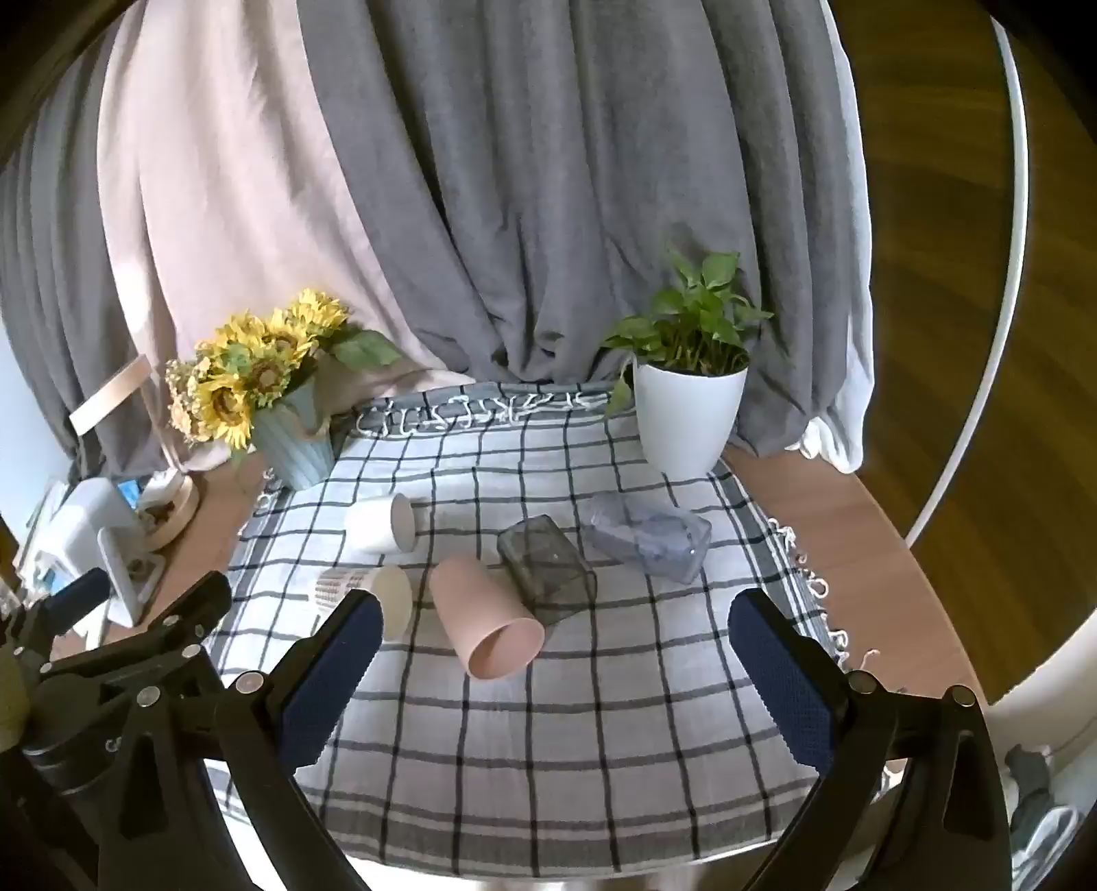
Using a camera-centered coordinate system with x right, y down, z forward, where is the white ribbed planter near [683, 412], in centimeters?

(14.5, -6.6, 45.8)

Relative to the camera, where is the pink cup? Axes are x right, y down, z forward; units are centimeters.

(-4.5, 16.0, 35.8)

